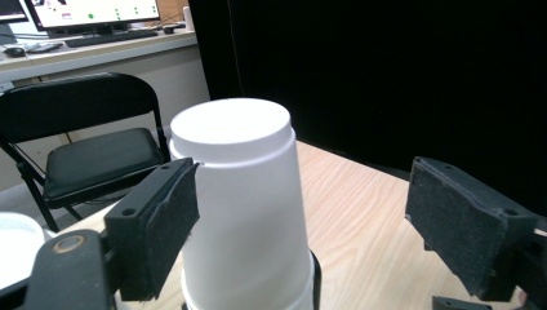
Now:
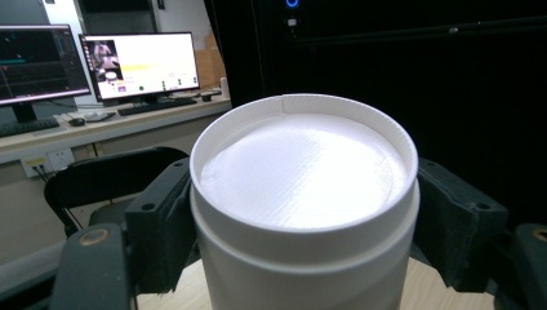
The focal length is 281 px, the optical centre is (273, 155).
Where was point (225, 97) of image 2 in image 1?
[189, 29]
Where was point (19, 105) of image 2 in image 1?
out of view
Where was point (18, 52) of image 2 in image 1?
out of view
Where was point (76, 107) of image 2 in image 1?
[14, 37]
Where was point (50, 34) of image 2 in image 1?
out of view
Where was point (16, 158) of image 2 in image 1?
out of view
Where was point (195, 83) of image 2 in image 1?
[154, 12]
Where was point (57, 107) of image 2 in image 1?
out of view
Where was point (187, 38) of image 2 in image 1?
out of view
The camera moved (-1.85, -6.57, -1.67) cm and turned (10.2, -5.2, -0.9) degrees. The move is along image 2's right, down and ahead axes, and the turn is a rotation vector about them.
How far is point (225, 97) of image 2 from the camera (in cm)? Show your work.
In image 1: (189, 29)
Lens distortion: small
With the camera's turn undone = (189, 29) rotated by (-10.2, 5.2, 0.9) degrees = (222, 86)
Parallax in y = 86 - 97 = -11 px
Pixels from centre = 86 - 155 = -69 px
Depth = (focal length * move down - pixels from centre * move ahead) / parallax = (281 * (-6.57) - (-69) * (-1.67)) / (-11) = (-1846.17 - 115.23) / (-11) = -1961.4 / (-11) = 178.3 cm
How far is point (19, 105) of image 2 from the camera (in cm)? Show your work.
In image 1: out of view, so can't triangulate
Depth by eye ≈ 136.2 cm
